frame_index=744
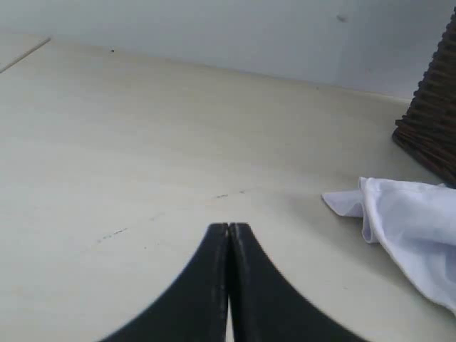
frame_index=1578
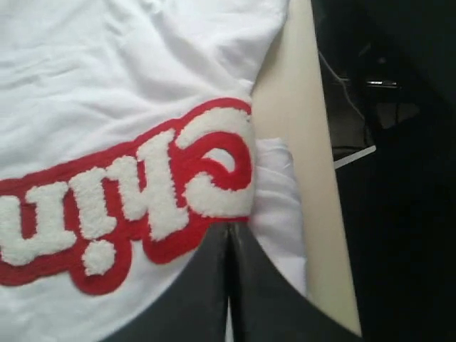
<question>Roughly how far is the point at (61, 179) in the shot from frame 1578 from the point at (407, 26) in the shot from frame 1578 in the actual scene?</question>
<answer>32.5 centimeters</answer>
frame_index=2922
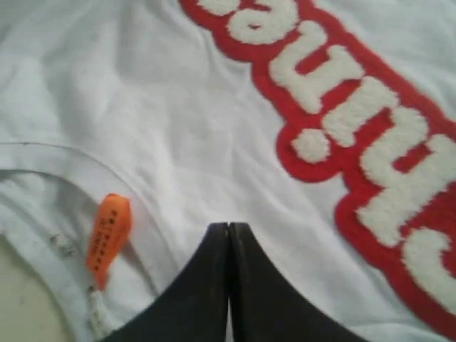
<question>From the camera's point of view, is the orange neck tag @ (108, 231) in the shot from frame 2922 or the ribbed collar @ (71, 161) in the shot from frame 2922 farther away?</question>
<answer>The ribbed collar</answer>
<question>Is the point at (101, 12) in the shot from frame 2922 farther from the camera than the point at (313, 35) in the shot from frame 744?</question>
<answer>No</answer>
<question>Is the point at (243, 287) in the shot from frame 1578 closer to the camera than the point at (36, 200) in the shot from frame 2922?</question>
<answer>Yes</answer>
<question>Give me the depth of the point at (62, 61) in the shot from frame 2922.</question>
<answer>25.2 centimeters</answer>
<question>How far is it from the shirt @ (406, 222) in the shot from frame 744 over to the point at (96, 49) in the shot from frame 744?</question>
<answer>58.0 centimeters</answer>
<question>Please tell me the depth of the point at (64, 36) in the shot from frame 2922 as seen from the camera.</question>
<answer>25.8 centimeters</answer>
